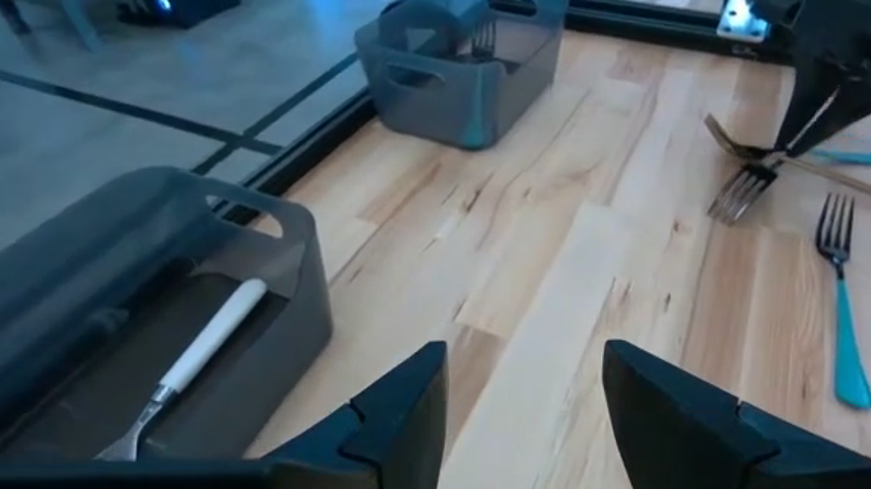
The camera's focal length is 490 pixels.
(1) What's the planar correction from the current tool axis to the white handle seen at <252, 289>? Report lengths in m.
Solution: The sideways and vertical offset from the gripper's axis to the white handle seen at <252, 289> is 0.157 metres to the left and 0.059 metres down.
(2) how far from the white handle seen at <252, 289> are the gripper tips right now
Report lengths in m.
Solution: Looks like 0.258 metres.
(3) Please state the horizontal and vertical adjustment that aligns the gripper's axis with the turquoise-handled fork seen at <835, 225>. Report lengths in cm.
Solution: To line the gripper up with the turquoise-handled fork seen at <835, 225> in its own frame, it should move 25.4 centimetres to the right and 3.2 centimetres down.
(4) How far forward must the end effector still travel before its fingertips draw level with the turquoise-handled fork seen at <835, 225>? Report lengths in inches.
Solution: Approximately 10.3 inches.
